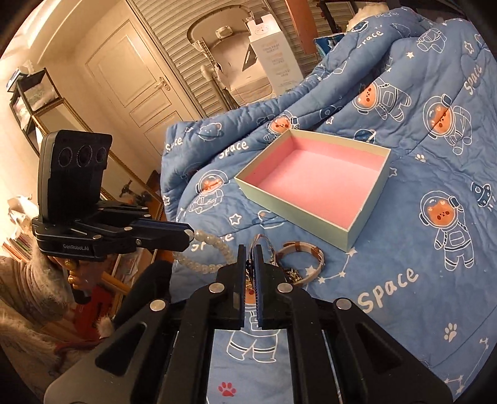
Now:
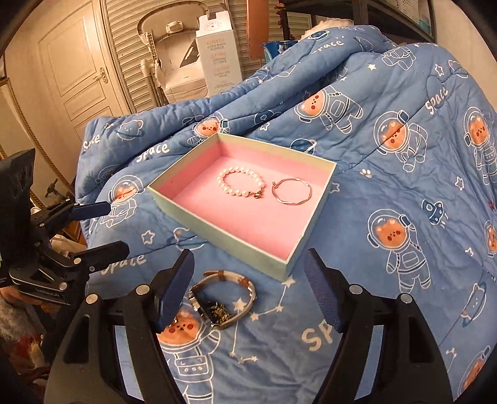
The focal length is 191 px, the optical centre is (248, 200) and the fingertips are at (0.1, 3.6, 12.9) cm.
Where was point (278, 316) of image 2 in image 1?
[340, 281]
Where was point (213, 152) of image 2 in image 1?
[288, 146]
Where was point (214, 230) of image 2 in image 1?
[293, 208]
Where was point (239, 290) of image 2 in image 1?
[311, 259]
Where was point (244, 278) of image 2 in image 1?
[315, 248]
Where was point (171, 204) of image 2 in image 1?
[256, 190]
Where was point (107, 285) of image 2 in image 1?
[197, 259]
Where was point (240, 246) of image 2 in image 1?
[313, 219]
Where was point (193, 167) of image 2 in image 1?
[271, 159]
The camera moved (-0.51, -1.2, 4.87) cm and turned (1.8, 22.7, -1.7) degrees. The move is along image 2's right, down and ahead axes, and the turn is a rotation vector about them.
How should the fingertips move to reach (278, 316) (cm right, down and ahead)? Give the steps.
In image 1: (340, 281)
Lens distortion: too large to triangulate
Depth ≈ 15.4 cm
Right of the camera ≈ 2.8 cm
Down from the camera ≈ 10.9 cm
From the fingertips = (right, down, depth) - fingertips = (2.8, 10.9, 15.4) - (0.1, 3.6, 12.9) = (2.7, 7.3, 2.5) cm
Is that point where the fingertips would close? no
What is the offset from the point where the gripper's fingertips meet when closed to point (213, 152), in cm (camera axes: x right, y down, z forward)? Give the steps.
In image 1: (288, 146)
Lens distortion: small
With the camera's turn undone = (288, 146) rotated by (-1.8, -22.7, 1.7) degrees = (213, 153)
Shift in y = 153 - 152 = 1 px, too small to triangulate
Depth ≈ 31.7 cm
Right of the camera ≈ -5.9 cm
Down from the camera ≈ -8.3 cm
From the fingertips = (right, down, depth) - fingertips = (-5.9, -8.3, 31.7) - (0.1, 3.6, 12.9) = (-6.0, -11.9, 18.8) cm
Is that point where the fingertips would close? no
